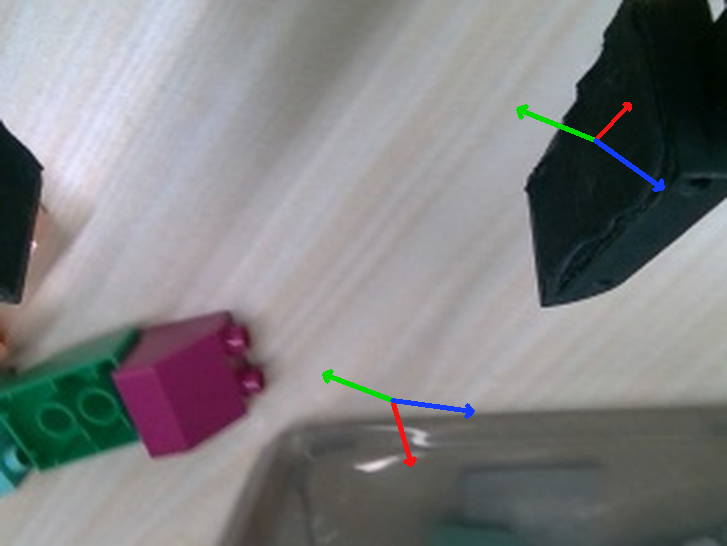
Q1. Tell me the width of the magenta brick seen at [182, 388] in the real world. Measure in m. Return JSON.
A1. {"result_m": 0.042}

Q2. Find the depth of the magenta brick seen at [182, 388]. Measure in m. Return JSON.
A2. {"result_m": 0.178}

